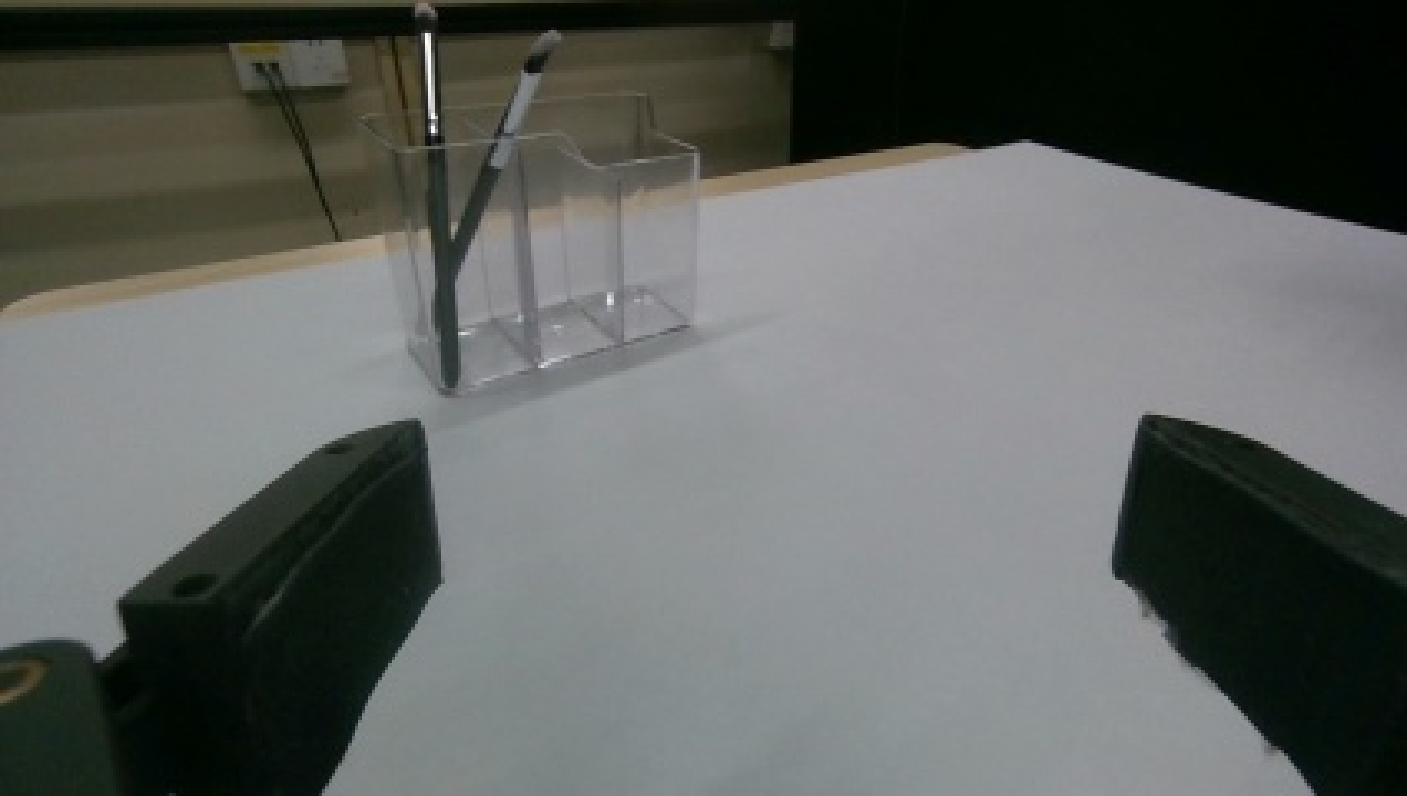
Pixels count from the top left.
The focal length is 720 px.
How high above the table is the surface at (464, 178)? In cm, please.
9.0 centimeters
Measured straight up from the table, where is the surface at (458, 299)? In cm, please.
4.4 centimeters
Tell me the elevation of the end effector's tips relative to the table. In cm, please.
9.8 centimeters
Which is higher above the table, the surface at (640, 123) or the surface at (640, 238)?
the surface at (640, 123)
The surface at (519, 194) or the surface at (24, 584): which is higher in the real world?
the surface at (519, 194)
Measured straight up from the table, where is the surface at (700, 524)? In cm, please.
0.0 centimeters
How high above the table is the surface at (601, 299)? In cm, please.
2.9 centimeters
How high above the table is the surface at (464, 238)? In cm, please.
6.7 centimeters
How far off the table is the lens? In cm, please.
16.6 centimeters
